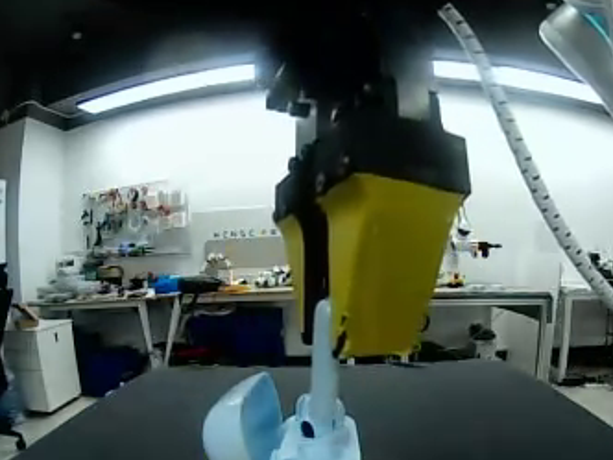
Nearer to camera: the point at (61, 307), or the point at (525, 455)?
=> point at (525, 455)
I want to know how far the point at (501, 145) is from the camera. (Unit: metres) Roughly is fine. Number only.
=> 3.1
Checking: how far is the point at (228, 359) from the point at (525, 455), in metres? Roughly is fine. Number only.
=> 2.7
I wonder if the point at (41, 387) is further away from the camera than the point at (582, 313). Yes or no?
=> No
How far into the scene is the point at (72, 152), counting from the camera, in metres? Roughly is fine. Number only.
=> 3.5
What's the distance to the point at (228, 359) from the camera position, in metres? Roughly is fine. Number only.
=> 2.7
